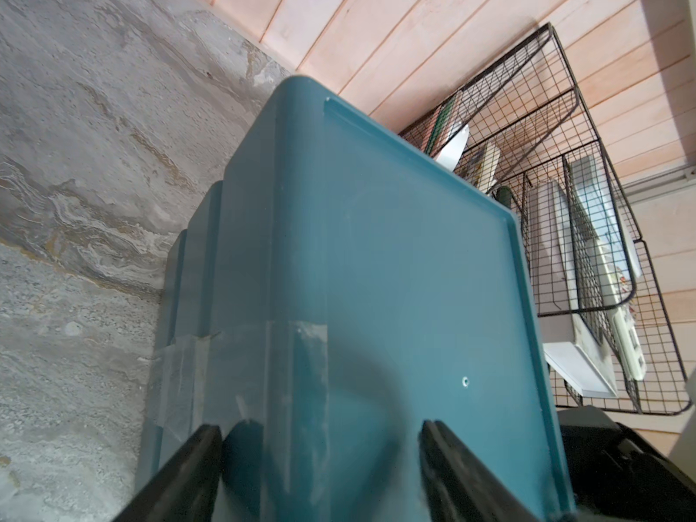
Question: Which is the more distant of the spot at 362,180 and the spot at 30,374?
Answer: The spot at 30,374.

Question: dist the spot at 256,429 to the spot at 611,72 in millimetres? No need to be exact.
Answer: 660 mm.

Question: Distance from camera to the spot at 611,72 minus distance to the spot at 256,429: what is it in millimetres? No need to be exact.
Answer: 416 mm.

Question: Measure the spot at 274,429 to the spot at 164,178, straight line. (Unit: millimetres) No need to be exact.
Answer: 285 mm.

Question: Range to the spot at 164,178 in millimetres? No need to be exact.
Answer: 271 mm.

Question: What distance separates the spot at 274,429 from the camera in millimetres? No need to be exact.
Answer: 65 mm.

Question: what depth is the spot at 600,82 at
(Unit: millimetres) No need to be exact.
Answer: 497 mm.

